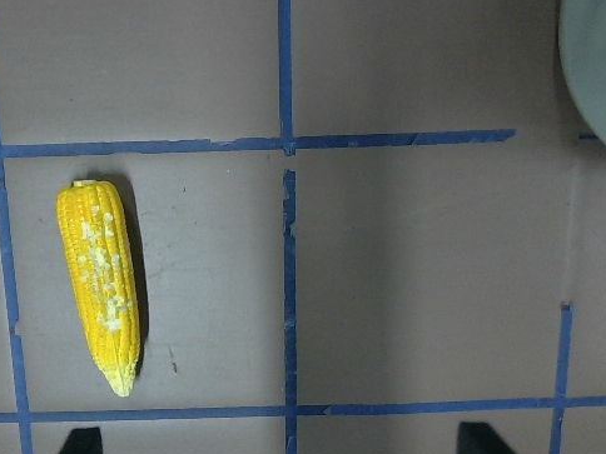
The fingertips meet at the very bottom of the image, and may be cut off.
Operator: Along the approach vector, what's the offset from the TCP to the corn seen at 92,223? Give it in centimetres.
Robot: 29.6 centimetres
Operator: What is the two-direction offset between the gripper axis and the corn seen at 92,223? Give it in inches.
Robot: left by 4.7 inches, up by 1.3 inches
